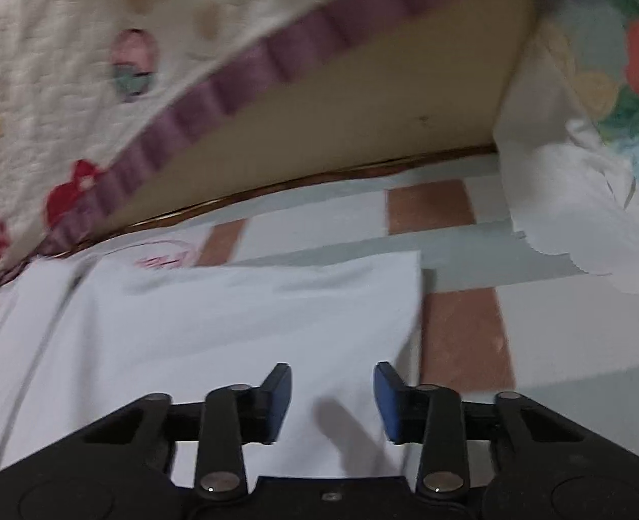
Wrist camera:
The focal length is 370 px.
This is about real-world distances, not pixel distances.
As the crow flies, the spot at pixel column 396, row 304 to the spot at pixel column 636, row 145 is 26.6cm.
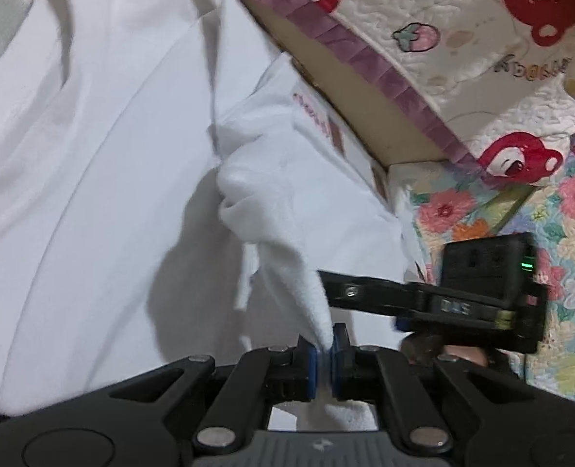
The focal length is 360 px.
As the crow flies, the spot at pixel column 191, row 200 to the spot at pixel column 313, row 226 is 17.5cm.
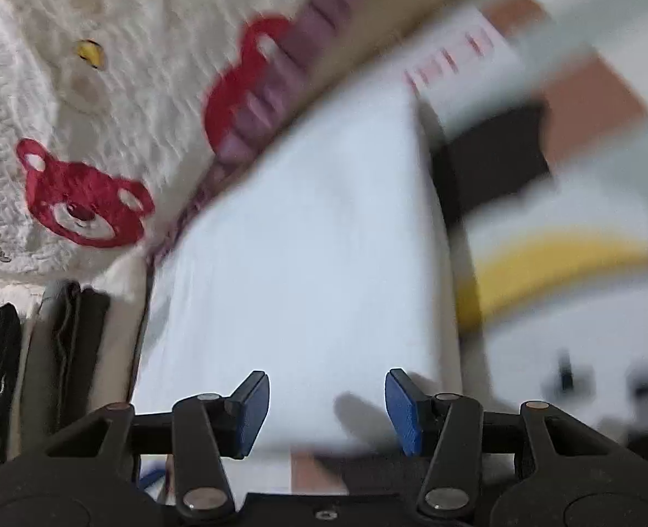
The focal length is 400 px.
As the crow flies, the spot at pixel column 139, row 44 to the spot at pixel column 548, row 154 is 39.6cm.
